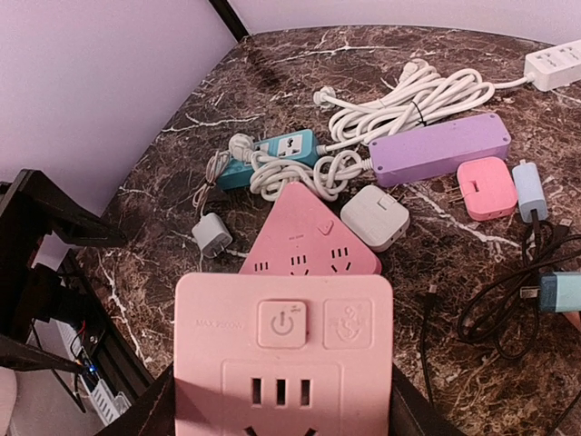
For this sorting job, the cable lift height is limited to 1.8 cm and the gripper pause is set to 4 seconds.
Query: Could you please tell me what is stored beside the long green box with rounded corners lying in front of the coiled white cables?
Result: The long box in front of the coiled white cables is purple, not green, and it lies beside a pink charger-like block and a white one.
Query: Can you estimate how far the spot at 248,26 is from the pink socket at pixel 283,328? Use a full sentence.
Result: The spot at 248,26 lies at a distance from the pink socket at pixel 283,328 of about 87.2 cm.
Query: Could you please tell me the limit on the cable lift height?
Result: 1.8 cm
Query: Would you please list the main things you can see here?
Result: I can see pink, teal and white power strips, a long purple box, small pink and white charger-like blocks, white and black cables, and a dark marbled tabletop.
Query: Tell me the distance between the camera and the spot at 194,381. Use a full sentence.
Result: The spot at 194,381 sits 7.3 cm from the camera.
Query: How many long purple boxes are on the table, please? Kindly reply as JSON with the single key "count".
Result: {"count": 1}
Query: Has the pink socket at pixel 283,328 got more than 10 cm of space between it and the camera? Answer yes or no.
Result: No.
